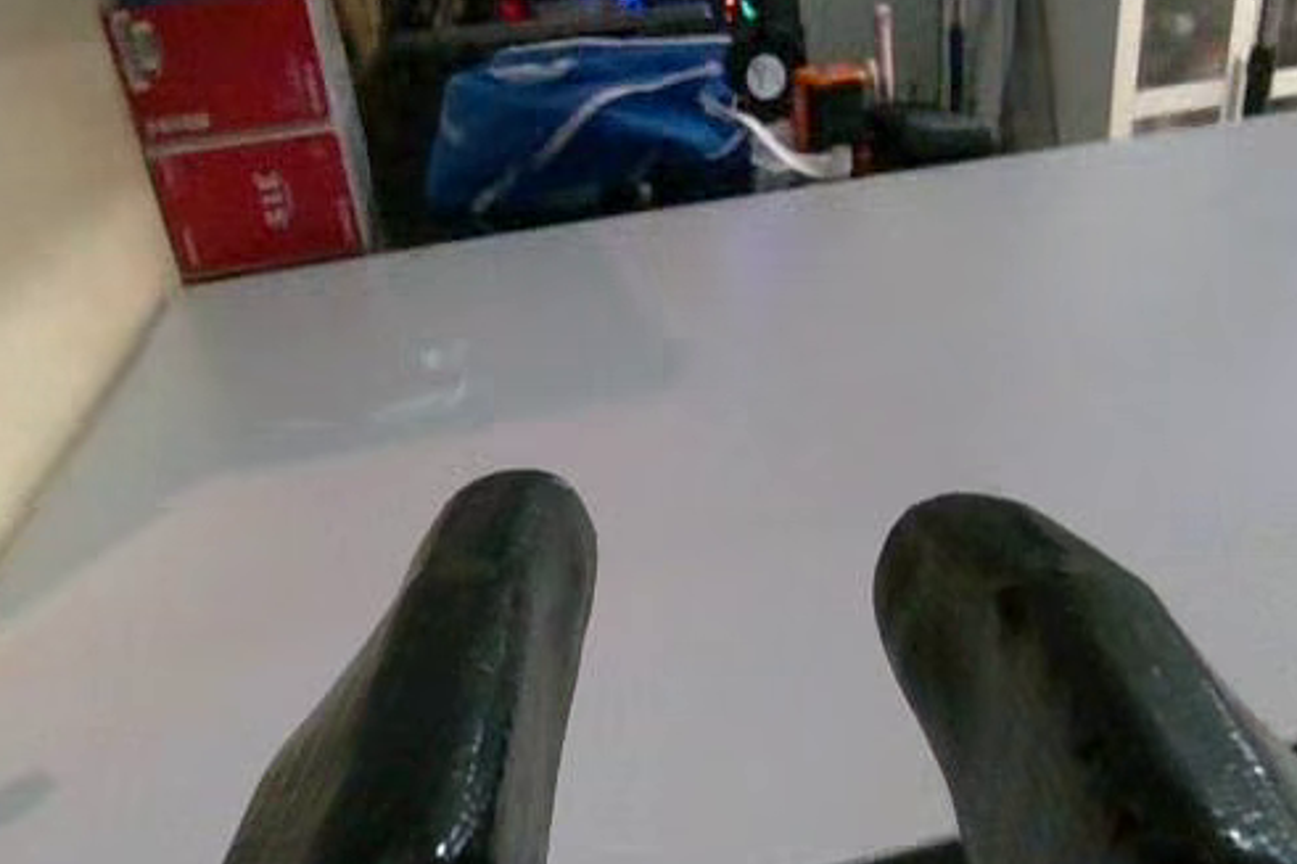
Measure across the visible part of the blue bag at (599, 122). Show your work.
True size: about 26.4 cm
Endpoints: (435, 143), (731, 106)
Size in the image = sqrt((731 - 435)^2 + (143 - 106)^2) = 298 px
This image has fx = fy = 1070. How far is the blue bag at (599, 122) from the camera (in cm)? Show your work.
Distance = focal length * true size / size in the image = 1070 * 26.4 / 298 = 94.8 cm
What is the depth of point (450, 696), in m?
0.064
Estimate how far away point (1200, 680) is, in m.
0.068
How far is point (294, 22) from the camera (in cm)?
81.6
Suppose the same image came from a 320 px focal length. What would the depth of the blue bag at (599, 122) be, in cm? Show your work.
Distance = focal length * true size / size in the image = 320 * 26.4 / 298 = 28.3 cm
